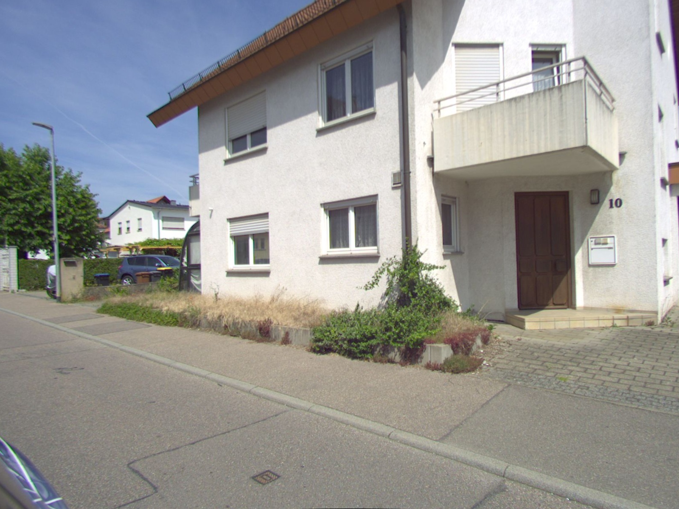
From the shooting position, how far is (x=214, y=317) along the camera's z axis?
8628mm

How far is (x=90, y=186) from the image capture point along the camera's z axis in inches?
1082

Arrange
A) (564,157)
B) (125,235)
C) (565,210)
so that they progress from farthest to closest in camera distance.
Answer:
(125,235) > (565,210) > (564,157)

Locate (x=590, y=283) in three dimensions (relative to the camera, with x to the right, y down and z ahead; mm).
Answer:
(4517, 513, 7461)

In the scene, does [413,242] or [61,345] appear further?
[61,345]

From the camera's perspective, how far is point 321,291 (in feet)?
27.1

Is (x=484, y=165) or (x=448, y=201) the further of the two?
(x=448, y=201)

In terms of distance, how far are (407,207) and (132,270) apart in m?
18.2

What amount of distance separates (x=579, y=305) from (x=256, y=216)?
6.84 meters

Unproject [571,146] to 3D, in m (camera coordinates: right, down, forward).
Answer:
(3.21, -1.44, 5.73)

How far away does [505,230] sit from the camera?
7.55 m

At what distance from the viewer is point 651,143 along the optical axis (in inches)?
267

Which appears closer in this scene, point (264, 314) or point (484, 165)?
point (484, 165)

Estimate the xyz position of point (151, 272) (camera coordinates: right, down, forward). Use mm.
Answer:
(-8137, 751, 18715)

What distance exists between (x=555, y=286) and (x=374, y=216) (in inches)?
140

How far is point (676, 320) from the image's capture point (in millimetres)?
6547

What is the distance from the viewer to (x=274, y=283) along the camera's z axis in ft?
30.4

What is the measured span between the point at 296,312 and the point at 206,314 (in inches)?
94.8

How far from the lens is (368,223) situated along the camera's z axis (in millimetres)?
7890

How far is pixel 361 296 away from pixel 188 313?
4.07m

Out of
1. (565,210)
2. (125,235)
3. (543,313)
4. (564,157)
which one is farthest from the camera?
(125,235)

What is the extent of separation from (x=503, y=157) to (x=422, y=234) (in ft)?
5.47

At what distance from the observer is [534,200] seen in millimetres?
7653
